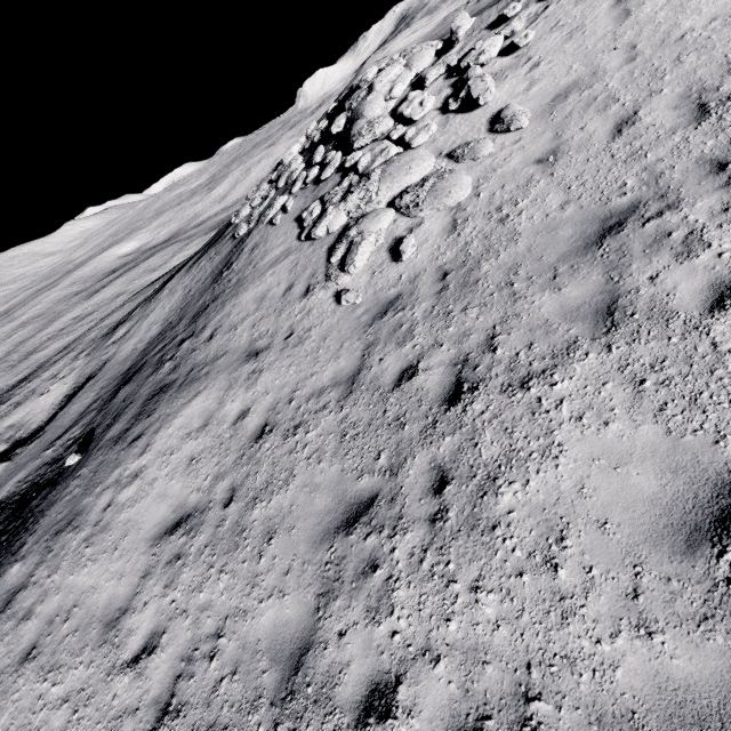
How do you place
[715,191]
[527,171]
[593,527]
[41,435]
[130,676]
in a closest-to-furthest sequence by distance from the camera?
[593,527] < [715,191] < [130,676] < [527,171] < [41,435]

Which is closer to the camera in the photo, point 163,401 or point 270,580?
point 270,580

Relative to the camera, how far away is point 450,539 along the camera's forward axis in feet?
14.1

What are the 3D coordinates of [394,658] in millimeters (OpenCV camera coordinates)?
(312, 3137, 3914)

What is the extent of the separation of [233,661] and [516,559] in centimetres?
397

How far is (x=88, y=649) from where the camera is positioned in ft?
20.5

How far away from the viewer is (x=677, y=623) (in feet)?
9.87

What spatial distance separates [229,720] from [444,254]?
802cm

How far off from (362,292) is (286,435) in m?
3.69

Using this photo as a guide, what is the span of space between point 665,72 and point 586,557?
27.6ft

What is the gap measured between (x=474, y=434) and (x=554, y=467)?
40.9 inches

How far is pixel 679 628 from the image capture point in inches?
118

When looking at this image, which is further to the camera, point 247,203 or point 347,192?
point 247,203

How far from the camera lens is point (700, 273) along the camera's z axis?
446 cm

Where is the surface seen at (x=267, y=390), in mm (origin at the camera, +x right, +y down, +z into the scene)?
(-2215, 557, 8289)

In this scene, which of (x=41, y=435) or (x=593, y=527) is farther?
(x=41, y=435)

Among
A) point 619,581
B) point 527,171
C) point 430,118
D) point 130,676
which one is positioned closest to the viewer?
point 619,581

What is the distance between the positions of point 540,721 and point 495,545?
54.6 inches

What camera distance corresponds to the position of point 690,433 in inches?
144

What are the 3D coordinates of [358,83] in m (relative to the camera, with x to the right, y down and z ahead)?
(-0.30, -11.34, 14.72)

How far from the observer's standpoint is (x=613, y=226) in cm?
558

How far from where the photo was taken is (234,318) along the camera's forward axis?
11711 mm

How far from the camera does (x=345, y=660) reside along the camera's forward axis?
415cm
